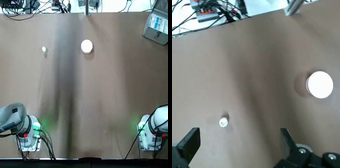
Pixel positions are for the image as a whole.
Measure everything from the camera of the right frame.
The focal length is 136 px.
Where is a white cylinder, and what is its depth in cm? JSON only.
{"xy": [319, 84], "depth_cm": 60.4}
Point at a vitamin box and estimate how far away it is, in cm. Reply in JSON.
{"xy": [223, 121], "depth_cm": 54.9}
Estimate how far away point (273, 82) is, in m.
0.623
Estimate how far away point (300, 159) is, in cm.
8.6
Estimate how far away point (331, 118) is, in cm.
64.4
